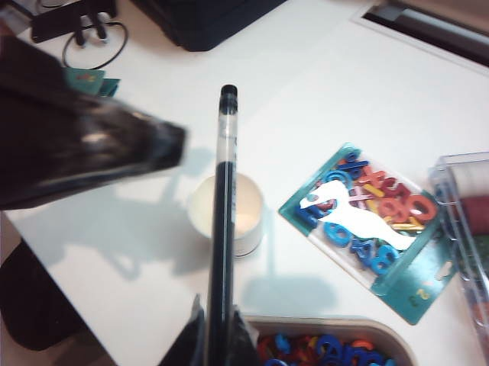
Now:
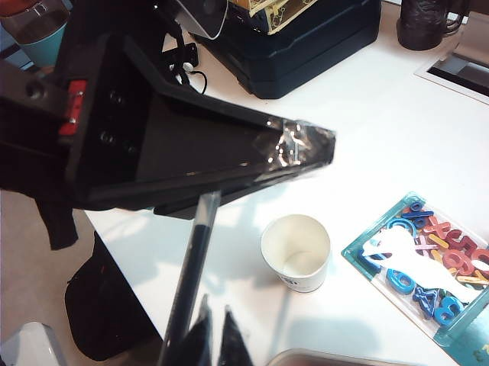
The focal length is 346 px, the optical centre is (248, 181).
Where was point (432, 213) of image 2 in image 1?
[366, 162]
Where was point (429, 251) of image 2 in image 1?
[365, 201]
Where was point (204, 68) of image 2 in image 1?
[123, 18]
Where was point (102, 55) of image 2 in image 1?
moved
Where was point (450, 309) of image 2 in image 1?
[386, 258]
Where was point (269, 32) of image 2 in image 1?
out of view
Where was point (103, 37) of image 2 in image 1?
moved
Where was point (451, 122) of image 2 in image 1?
[385, 69]
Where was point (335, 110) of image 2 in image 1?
[269, 60]
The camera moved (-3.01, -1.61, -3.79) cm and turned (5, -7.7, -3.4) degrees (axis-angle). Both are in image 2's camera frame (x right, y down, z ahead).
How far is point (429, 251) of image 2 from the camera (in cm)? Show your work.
In image 1: (365, 201)
Lens distortion: small
Corrected for the turn = (365, 201) rotated by (-5, 7.7, 3.4) degrees = (419, 242)
Parallax in x = 419 - 429 = -10 px
Pixels from centre = 419 - 248 = 171 px
Depth = (focal length * move right - pixels from centre * move ahead) / parallax = (346 * (-3.01) - 171 * (-3.79)) / (-10) = (-1041.46 - (-648.09)) / (-10) = -393.37 / (-10) = 39.3 cm
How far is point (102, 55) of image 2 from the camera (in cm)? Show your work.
In image 1: it moved, so can't triangulate
Depth by eye ≈ 11.8 cm
